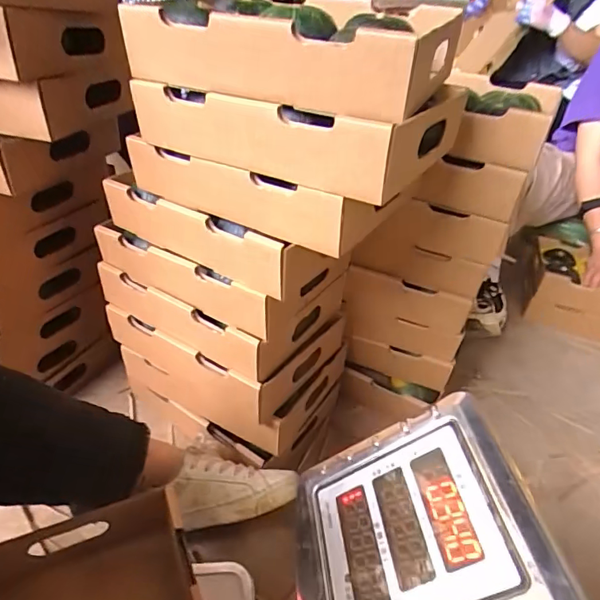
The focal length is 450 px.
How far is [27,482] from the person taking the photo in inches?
17.34

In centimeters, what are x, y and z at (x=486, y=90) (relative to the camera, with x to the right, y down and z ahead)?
(30.2, -34.1, 73.2)

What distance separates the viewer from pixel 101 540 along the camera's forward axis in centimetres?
49.6

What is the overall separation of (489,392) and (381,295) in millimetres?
334

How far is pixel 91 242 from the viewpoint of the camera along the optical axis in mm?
671

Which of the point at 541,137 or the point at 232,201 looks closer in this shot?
the point at 232,201

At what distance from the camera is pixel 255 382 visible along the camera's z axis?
0.56 m

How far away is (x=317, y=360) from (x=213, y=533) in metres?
0.27

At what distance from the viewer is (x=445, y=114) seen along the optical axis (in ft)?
1.54

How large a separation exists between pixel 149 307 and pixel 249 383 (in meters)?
0.18

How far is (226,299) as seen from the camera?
54.9 cm

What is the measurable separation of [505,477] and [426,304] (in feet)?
1.46

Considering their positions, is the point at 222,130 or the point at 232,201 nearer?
the point at 222,130

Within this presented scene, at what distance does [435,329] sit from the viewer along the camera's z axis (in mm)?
728

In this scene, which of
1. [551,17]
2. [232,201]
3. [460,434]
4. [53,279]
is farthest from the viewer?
[551,17]

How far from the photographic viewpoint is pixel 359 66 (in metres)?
0.41

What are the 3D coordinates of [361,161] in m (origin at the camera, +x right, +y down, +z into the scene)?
(0.052, -0.117, 0.378)

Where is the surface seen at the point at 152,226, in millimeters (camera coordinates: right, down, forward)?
(-187, -94, 565)

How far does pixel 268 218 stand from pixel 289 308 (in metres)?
0.13

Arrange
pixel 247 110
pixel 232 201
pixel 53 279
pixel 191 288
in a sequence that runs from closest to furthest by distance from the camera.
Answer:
1. pixel 247 110
2. pixel 232 201
3. pixel 191 288
4. pixel 53 279

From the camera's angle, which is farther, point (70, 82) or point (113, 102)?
point (113, 102)

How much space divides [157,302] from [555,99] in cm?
64.7

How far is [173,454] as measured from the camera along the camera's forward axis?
59.9 cm
